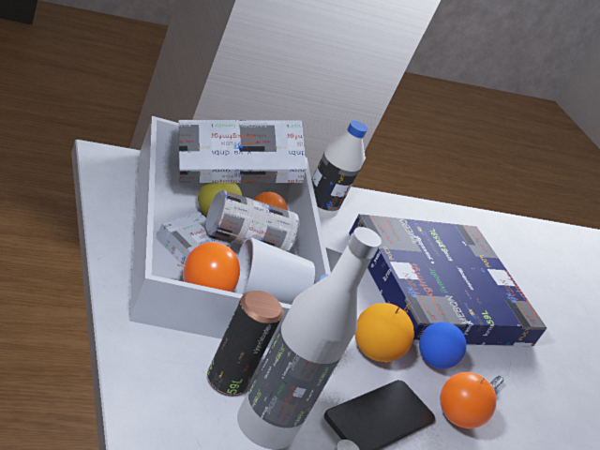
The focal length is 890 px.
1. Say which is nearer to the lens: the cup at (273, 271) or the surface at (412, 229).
The cup at (273, 271) is closer.
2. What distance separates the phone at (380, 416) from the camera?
It's roughly 1.14 m from the lens.
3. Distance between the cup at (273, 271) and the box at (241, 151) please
Roughly 0.22 m in a straight line.
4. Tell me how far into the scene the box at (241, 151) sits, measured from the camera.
Its depth is about 1.30 m.
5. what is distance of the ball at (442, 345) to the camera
Maybe 1.24 m.
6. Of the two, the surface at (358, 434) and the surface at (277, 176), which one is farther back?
Farther: the surface at (277, 176)
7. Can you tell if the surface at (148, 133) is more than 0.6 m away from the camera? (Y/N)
Y
